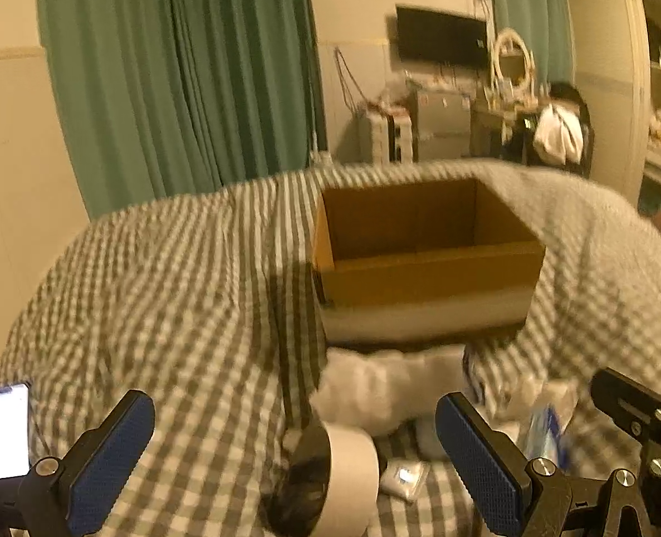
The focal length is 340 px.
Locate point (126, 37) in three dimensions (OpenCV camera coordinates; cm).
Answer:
(-85.0, -105.3, 104.8)

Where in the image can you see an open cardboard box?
(425, 249)

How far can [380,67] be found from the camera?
1.985 meters

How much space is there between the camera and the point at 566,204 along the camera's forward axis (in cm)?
46.7

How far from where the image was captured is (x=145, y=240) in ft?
1.510

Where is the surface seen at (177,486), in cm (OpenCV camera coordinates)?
(-8.3, 12.0, 14.8)

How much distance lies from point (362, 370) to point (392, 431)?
0.051 meters

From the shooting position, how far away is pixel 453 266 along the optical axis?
25.7cm

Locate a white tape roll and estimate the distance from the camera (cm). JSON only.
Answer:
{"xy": [336, 489], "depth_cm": 13.7}

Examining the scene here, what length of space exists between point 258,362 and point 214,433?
0.308 ft

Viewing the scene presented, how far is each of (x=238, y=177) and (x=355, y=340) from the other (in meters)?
2.165

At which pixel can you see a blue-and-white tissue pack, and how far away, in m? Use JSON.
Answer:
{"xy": [547, 428], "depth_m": 0.193}

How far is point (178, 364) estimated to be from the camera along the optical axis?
23.3 cm

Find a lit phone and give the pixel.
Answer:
(4,430)

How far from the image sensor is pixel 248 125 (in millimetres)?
2061

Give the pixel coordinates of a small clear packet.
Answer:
[405, 478]

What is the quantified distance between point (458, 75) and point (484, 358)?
239.4 centimetres

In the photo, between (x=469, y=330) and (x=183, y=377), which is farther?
(x=469, y=330)

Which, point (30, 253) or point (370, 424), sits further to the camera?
point (30, 253)

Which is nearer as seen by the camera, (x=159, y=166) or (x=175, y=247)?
(x=175, y=247)

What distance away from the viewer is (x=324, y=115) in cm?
211.8

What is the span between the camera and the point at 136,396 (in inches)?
3.35
